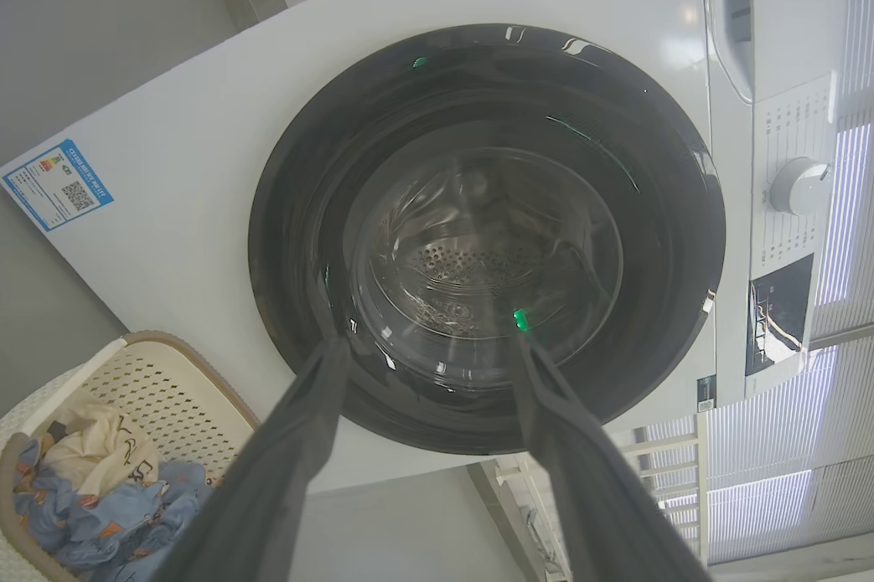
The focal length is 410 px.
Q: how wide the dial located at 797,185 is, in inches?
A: 1.9 inches
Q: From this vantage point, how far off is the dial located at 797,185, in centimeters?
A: 37.7 centimeters
